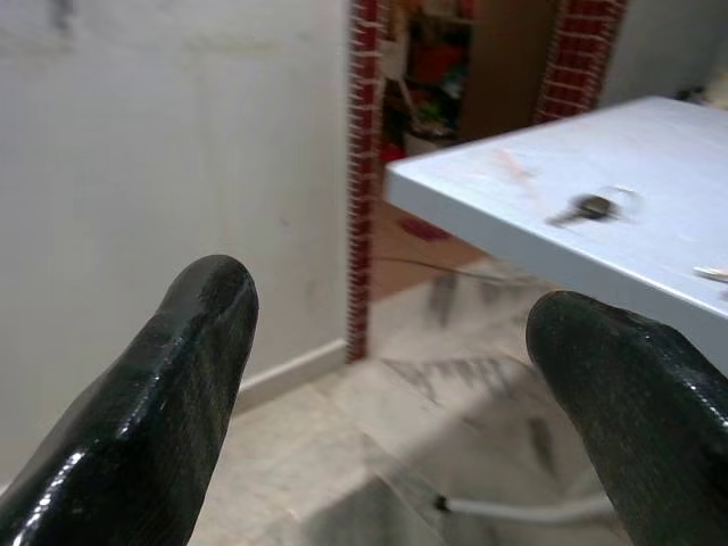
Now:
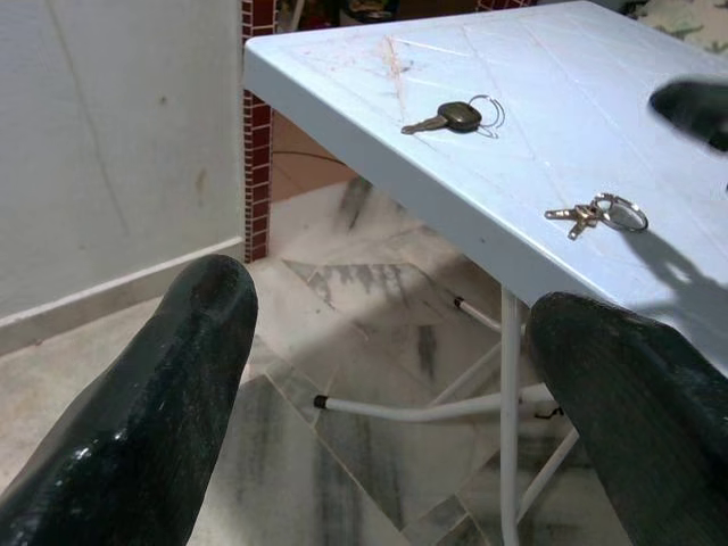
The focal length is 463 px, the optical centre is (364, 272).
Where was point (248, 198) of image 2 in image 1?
[352, 302]
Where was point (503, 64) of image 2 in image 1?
[607, 160]
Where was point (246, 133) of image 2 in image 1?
[352, 244]
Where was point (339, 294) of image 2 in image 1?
[442, 390]
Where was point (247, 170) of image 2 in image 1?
[352, 276]
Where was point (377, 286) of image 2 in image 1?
[478, 380]
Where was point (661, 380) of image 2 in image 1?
on the gripper
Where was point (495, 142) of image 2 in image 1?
[635, 226]
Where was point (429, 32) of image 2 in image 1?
[532, 142]
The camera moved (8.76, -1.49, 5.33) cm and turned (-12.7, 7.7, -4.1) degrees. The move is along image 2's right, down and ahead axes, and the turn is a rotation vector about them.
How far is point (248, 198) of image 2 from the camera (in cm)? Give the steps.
In image 1: (352, 302)
Lens distortion: small
Without the rotation = (352, 302) rotated by (12.7, -7.7, 4.1) degrees = (290, 195)
Parallax in x = 290 - 248 = 42 px
Pixels from centre = 290 - 364 = -74 px
Depth = (focal length * move right - pixels from centre * move ahead) / parallax = (463 * 8.76 - (-74) * 5.33) / 42 = (4055.88 - (-394.42)) / 42 = 4450.3 / 42 = 106.0 cm
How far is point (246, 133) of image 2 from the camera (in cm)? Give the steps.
In image 1: (352, 244)
Lens distortion: small
Without the rotation = (352, 244) rotated by (12.7, -7.7, 4.1) degrees = (293, 134)
Parallax in x = 293 - 246 = 47 px
Pixels from centre = 293 - 364 = -71 px
Depth = (focal length * move right - pixels from centre * move ahead) / parallax = (463 * 8.76 - (-71) * 5.33) / 47 = (4055.88 - (-378.43)) / 47 = 4434.31 / 47 = 94.3 cm
